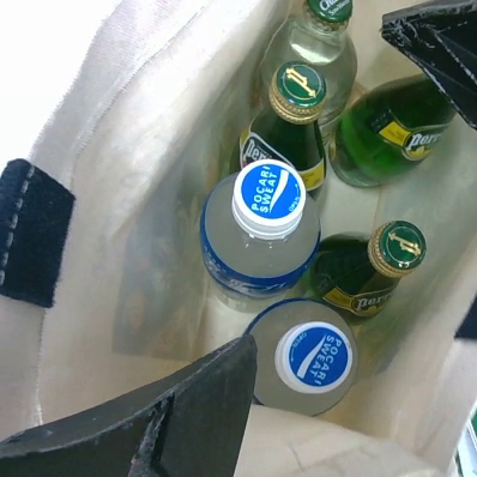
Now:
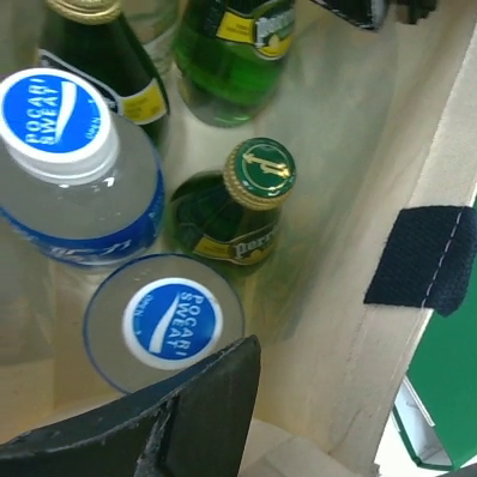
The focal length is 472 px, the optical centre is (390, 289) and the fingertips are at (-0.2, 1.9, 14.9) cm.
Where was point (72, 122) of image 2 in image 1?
[281, 198]
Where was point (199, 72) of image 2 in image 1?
[352, 149]
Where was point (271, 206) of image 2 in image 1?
[399, 275]
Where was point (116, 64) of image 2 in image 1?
[301, 148]
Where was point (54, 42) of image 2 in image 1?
[264, 129]
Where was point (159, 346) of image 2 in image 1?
[304, 373]
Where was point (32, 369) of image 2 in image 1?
[174, 366]
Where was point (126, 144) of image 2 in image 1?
[302, 212]
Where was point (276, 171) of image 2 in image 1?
[410, 249]
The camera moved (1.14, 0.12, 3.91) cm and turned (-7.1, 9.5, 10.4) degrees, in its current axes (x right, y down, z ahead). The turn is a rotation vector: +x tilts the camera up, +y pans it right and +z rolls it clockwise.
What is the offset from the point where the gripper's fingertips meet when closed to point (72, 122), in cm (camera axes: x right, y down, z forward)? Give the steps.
Match in image 1: (281, 198)
Lens distortion: small
With the camera's turn undone = (281, 198) rotated by (7.1, -9.5, -10.4) degrees = (168, 159)
Parallax in x = 168 − 72 = 96 px
Pixels from centre = 168 − 390 = -222 px
Depth = (focal length × move right − pixels from centre × move ahead) / parallax = (472 × 1.14 − (-222) × 3.91) / 96 = (538.08 − (-868.02)) / 96 = 1406.1 / 96 = 14.6 cm
Right of the camera ≈ -10.0 cm
Down from the camera ≈ -5.3 cm
Offset = (right, down, depth) − fingertips = (-10.0, -5.3, 14.6) − (-0.2, 1.9, 14.9) = (-9.8, -7.2, -0.3) cm
Between the fingers? no
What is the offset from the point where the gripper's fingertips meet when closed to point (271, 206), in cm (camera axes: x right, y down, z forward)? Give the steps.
Match in image 1: (399, 275)
Lens distortion: small
With the camera's turn undone = (399, 275) rotated by (7.1, -9.5, -10.4) degrees = (312, 221)
Parallax in x = 312 − 271 = 41 px
Pixels from centre = 312 − 390 = -78 px
Depth = (focal length × move right − pixels from centre × move ahead) / parallax = (472 × 1.14 − (-78) × 3.91) / 41 = (538.08 − (-304.98)) / 41 = 843.06 / 41 = 20.6 cm
Right of the camera = (x − centre x) × depth / focal length = (271 − 390) × 20.6 / 472 = -5.2 cm
Down from the camera = (y − centre y) × depth / focal length = (206 − 289) × 20.6 / 472 = -3.6 cm
Offset = (right, down, depth) − fingertips = (-5.2, -3.6, 20.6) − (-0.2, 1.9, 14.9) = (-5.0, -5.5, 5.7) cm
Between the fingers? no
